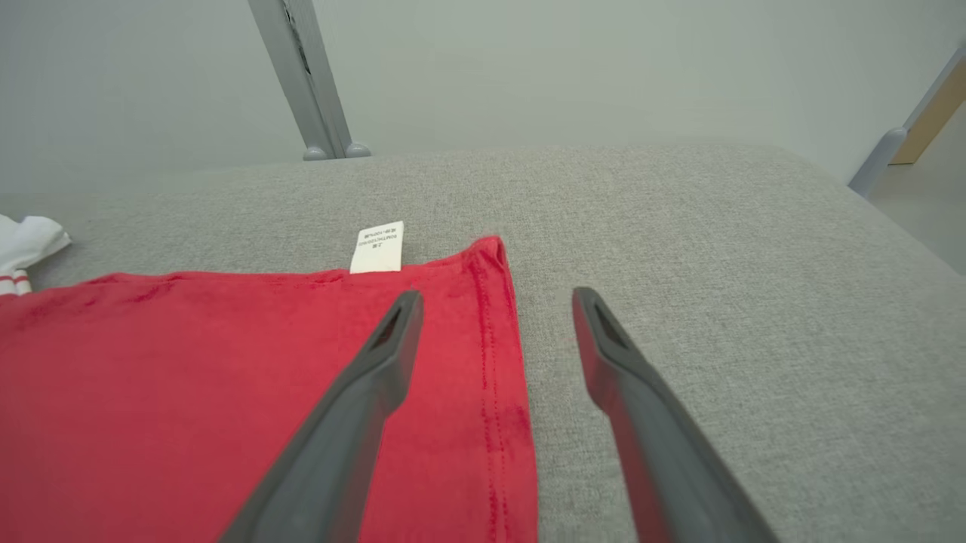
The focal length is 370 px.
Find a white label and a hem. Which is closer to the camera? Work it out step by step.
White label: at (377, 244), depth ≈ 20.1 cm
Hem: at (495, 392), depth ≈ 15.3 cm
Depths: 15.3 < 20.1
Closer: hem
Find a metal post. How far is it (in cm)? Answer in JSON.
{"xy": [302, 76], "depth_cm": 51.5}
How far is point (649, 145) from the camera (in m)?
0.319
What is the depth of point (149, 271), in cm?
20.8
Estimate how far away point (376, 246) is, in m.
0.201
